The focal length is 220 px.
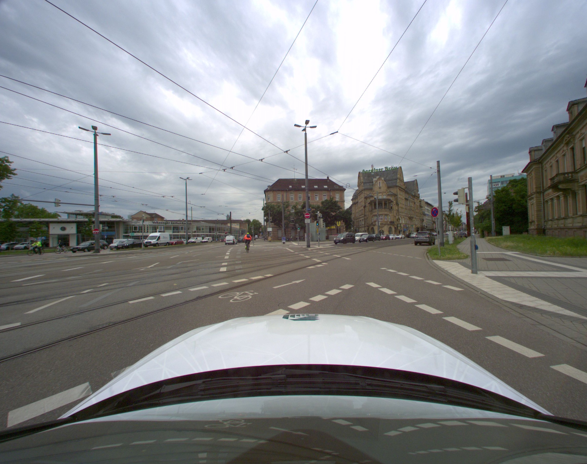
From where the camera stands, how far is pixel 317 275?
25.6ft

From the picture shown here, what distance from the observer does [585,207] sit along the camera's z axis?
19946 mm

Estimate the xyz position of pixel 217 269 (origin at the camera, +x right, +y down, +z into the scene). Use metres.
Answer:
(-3.44, 1.64, 9.40)

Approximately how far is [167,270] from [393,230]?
7335cm

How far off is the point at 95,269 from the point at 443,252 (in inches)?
764

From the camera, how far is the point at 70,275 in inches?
358

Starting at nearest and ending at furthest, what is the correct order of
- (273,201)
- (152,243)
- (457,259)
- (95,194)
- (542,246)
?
(457,259) → (542,246) → (95,194) → (152,243) → (273,201)

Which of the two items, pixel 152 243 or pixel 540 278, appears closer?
pixel 540 278

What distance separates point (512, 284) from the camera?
6061 millimetres

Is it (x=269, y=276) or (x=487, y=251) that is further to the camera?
(x=487, y=251)

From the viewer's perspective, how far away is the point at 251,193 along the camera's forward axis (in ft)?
76.2

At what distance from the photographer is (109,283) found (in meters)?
7.16

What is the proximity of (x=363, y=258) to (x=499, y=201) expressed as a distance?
166 feet

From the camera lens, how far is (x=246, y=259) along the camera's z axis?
13.3 metres

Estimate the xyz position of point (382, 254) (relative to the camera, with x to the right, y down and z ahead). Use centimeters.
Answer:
(577, 161, 1489)

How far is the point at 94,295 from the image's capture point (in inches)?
220

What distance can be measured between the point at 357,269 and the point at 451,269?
3710 millimetres

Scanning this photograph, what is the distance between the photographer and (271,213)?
59.1m

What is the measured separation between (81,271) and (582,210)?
123ft

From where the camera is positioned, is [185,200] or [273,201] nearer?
[185,200]

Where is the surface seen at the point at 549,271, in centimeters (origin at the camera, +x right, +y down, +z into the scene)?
(843, 133, 735)

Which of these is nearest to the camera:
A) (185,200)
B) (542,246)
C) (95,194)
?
(542,246)

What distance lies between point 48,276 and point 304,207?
5382cm
